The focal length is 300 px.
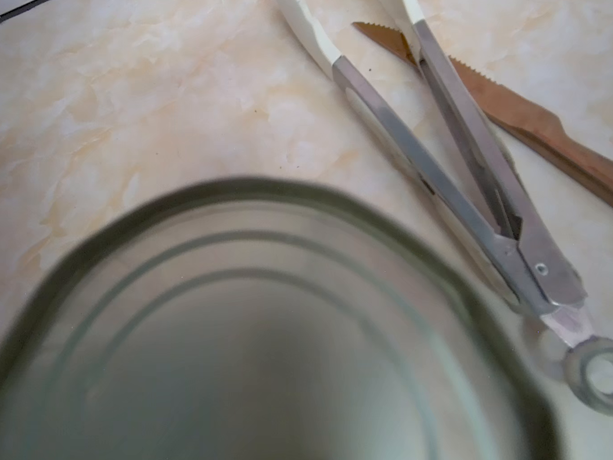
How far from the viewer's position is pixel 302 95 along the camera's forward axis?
0.177 m

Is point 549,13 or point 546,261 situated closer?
point 546,261

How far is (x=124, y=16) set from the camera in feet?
0.634

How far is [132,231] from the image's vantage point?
153 millimetres

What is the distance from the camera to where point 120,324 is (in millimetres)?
141

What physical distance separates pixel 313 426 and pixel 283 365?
2.4 centimetres

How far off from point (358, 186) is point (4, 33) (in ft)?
0.945

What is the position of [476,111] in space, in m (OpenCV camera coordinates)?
(0.077, -0.052, 0.151)

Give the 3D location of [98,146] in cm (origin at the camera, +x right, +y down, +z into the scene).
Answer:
(-12.9, -4.8, 16.6)

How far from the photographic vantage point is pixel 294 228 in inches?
6.16

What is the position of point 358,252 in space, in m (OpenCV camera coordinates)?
(0.024, 0.009, 0.155)

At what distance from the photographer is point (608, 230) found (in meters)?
0.161

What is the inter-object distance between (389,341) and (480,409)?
3.9 cm

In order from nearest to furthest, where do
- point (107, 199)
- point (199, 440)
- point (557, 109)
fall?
1. point (199, 440)
2. point (107, 199)
3. point (557, 109)

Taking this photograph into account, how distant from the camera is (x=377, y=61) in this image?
7.23 inches

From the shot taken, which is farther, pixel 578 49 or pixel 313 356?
pixel 578 49

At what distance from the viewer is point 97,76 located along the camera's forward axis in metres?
0.179

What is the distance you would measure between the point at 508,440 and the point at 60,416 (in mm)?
189

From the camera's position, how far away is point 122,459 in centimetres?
6.7

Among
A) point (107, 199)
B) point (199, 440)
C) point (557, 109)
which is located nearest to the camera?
point (199, 440)

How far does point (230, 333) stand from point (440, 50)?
0.168 meters

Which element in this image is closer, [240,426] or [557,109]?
[240,426]

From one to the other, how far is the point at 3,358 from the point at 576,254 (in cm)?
27.6
